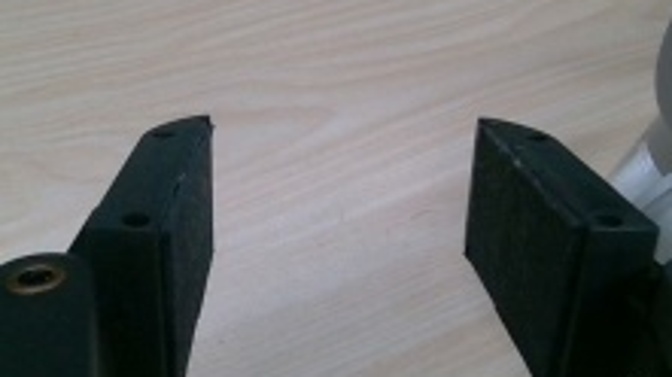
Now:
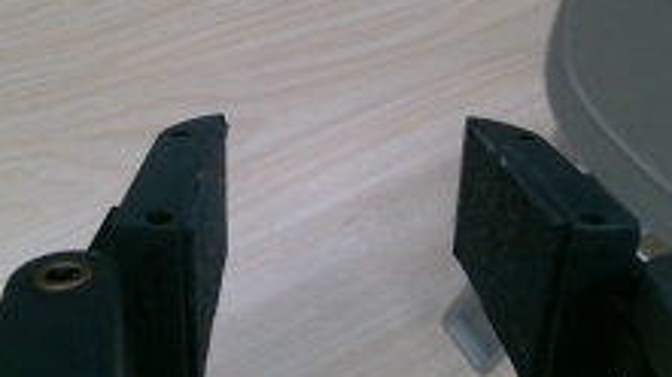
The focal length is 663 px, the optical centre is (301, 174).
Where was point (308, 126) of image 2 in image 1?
[379, 117]
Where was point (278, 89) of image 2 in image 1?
[349, 80]
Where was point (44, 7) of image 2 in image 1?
out of view
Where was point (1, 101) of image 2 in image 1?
[79, 77]
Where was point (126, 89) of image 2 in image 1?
[200, 72]
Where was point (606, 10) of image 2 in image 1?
out of view
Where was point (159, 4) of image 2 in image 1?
out of view
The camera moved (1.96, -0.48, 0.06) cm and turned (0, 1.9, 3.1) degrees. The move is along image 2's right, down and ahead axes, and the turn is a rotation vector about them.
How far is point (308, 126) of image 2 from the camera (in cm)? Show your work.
Match in image 1: (379, 117)
Lens distortion: small
With the camera's turn undone = (379, 117) rotated by (0, -1.9, -3.1) degrees = (354, 114)
Parallax in x = 354 - 308 = 46 px
Pixels from centre = 354 - 301 = 53 px
Depth = (focal length * move right - pixels from centre * move ahead) / parallax = (663 * 1.96 - 53 * 0.06) / 46 = (1299.48 - 3.18) / 46 = 1296.3 / 46 = 28.2 cm
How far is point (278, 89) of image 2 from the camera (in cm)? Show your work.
Match in image 1: (349, 80)
Lens distortion: small
With the camera's turn undone = (349, 80) rotated by (0, -1.9, -3.1) degrees = (322, 78)
Parallax in x = 322 - 278 = 44 px
Pixels from centre = 322 - 301 = 21 px
Depth = (focal length * move right - pixels from centre * move ahead) / parallax = (663 * 1.96 - 21 * 0.06) / 44 = (1299.48 - 1.26) / 44 = 1298.22 / 44 = 29.5 cm
